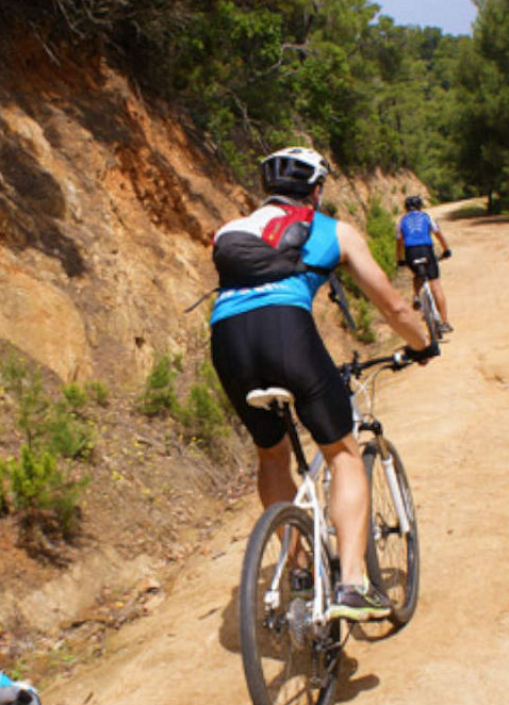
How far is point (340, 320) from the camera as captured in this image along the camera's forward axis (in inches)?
461

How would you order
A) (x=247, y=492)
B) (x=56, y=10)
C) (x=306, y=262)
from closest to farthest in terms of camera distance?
(x=306, y=262) < (x=247, y=492) < (x=56, y=10)

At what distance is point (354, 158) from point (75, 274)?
14964mm

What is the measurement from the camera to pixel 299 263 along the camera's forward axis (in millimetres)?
3767

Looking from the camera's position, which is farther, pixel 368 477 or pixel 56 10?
pixel 56 10

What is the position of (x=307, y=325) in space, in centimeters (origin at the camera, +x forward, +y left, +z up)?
(372, -21, 11)

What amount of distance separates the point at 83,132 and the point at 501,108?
32.3 m

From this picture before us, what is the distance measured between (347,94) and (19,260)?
570 inches

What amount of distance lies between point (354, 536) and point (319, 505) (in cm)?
18

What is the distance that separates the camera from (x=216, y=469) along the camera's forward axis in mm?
7107

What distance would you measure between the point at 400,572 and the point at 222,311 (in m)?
1.68

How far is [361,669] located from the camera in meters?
3.97

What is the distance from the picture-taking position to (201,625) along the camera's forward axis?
464cm

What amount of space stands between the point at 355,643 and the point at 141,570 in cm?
172

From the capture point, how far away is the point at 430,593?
462 centimetres

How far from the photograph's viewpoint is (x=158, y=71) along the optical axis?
12383 mm

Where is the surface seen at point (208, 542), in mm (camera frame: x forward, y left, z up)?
(6028, 307, -1255)

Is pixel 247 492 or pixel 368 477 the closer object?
pixel 368 477

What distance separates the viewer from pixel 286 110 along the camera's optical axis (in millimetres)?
16905

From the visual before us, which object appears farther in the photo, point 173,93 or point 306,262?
point 173,93

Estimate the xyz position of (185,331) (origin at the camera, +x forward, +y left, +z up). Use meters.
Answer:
(8.90, 0.67, 0.20)

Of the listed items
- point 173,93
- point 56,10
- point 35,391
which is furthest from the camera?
point 173,93

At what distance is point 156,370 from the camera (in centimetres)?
730
